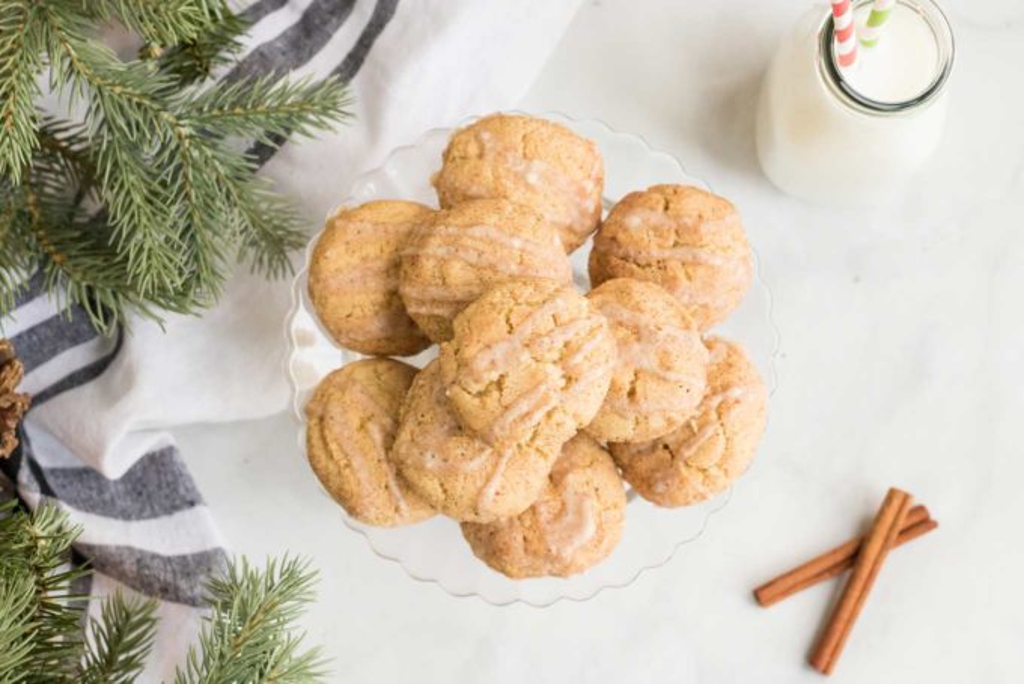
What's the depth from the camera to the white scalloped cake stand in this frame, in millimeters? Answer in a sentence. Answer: The camera sees the white scalloped cake stand at a depth of 804 mm.
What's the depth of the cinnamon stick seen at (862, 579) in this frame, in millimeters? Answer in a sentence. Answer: The camera sees the cinnamon stick seen at (862, 579) at a depth of 841 mm.
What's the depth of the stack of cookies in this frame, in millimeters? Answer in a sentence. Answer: The camera sees the stack of cookies at a depth of 676 mm.
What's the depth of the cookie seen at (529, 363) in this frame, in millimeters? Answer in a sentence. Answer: The camera sees the cookie seen at (529, 363) at a depth of 675 mm.
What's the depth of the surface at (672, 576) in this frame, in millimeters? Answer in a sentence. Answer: The camera sees the surface at (672, 576) at a depth of 853 mm.
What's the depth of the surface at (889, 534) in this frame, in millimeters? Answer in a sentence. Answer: The camera sees the surface at (889, 534) at a depth of 845 mm.
